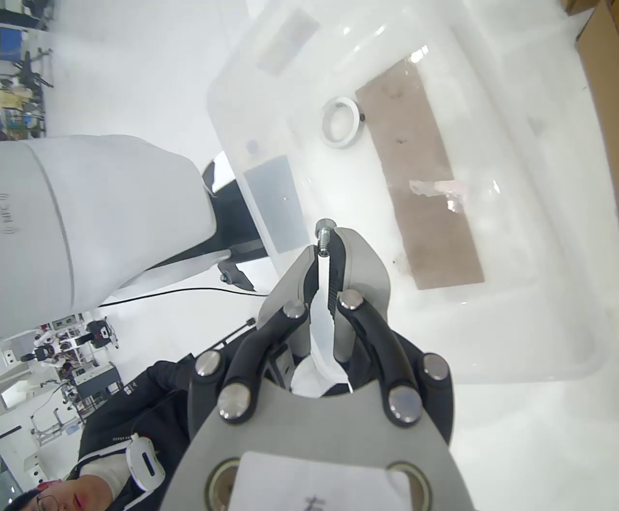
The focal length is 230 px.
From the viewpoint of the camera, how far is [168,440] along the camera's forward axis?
0.734m

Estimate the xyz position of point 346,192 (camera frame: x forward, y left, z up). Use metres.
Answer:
(0.264, -0.032, 0.059)

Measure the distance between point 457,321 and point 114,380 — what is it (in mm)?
5361

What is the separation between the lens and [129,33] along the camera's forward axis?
59.68 inches

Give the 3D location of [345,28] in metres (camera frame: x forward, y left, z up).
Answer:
(0.214, -0.024, 0.208)

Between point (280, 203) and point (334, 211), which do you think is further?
point (334, 211)

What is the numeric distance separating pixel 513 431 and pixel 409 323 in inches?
5.93

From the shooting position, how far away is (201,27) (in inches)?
48.18

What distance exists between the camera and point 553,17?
147 millimetres

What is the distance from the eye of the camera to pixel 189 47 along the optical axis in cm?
129.5

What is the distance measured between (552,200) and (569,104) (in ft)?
0.231

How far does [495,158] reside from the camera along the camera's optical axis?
18.9 cm

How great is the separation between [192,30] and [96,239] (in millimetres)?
1686

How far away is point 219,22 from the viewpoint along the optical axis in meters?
1.165

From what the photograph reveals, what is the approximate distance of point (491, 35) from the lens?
0.170 m

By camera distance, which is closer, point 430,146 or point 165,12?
point 430,146

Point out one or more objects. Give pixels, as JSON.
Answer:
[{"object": "small bolt", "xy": [323, 235]}, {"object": "smooth white ring", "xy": [341, 122]}, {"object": "clear plastic bin", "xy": [533, 338]}]

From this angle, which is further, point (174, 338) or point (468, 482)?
point (174, 338)
